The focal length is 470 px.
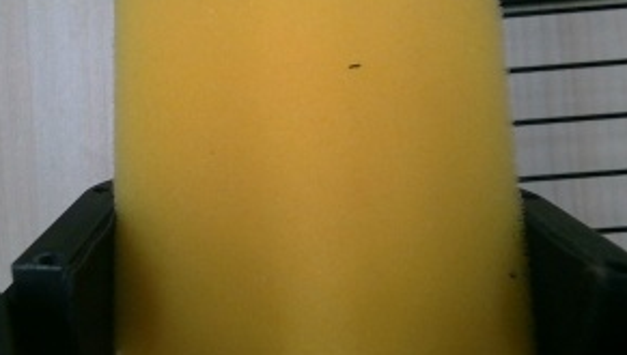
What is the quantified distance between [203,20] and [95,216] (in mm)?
34

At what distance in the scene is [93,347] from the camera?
0.209 feet

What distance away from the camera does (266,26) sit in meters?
0.069

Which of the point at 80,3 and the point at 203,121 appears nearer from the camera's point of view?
the point at 203,121

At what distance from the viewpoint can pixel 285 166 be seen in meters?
0.067

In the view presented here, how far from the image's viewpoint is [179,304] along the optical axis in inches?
2.61

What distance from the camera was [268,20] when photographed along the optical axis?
0.226ft

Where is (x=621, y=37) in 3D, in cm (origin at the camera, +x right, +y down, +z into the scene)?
(11.9, -5.5, 19.6)

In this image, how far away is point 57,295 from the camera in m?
0.057

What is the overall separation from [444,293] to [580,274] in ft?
0.056

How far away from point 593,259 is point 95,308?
0.067m

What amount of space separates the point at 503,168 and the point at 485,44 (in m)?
0.019

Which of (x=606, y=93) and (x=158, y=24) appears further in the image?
(x=606, y=93)

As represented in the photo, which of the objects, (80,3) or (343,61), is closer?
(343,61)

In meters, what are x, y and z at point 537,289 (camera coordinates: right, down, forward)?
(0.033, 0.016, 0.073)

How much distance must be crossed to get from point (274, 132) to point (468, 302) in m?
0.037

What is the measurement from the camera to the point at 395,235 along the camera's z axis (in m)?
0.069

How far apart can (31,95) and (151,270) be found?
0.493 feet

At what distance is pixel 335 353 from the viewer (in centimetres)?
6.7

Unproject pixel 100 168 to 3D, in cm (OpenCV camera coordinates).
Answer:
(-8.5, -0.3, 17.8)

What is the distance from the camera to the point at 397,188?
0.226 ft
